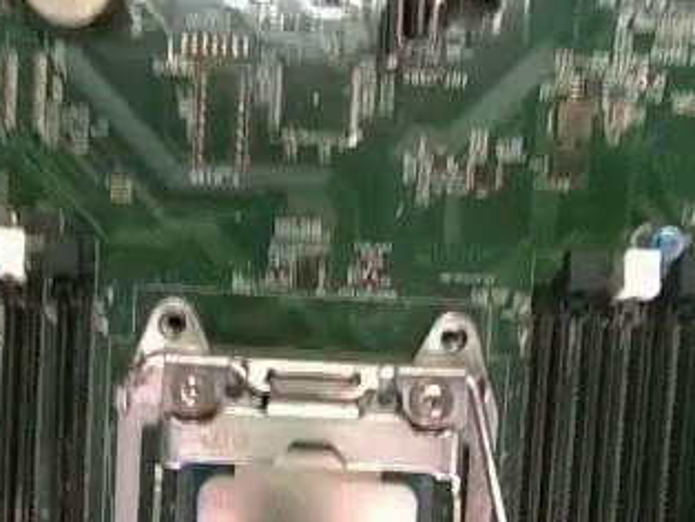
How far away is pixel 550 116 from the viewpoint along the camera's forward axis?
183mm

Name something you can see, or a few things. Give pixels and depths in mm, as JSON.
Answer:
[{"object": "open motherboard socket", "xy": [297, 397], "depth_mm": 170}, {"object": "thin latch lever", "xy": [503, 518], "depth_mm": 180}]

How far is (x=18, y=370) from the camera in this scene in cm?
16.7

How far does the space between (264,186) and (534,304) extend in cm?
5.9

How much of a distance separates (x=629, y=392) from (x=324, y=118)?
82 mm

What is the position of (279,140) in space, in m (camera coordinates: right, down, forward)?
(-0.014, -0.024, 0.176)

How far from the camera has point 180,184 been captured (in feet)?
0.569

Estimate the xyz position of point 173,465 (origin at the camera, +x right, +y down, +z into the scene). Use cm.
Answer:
(-3.4, 4.0, 16.8)

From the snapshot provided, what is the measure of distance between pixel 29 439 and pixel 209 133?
0.071 m

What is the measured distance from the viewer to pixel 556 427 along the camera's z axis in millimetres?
181

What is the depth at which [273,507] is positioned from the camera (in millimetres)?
168

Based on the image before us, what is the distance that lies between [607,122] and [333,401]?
79 millimetres

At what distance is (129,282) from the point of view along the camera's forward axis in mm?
172

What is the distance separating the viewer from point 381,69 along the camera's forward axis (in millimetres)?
179

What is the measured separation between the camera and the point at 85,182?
0.171 metres
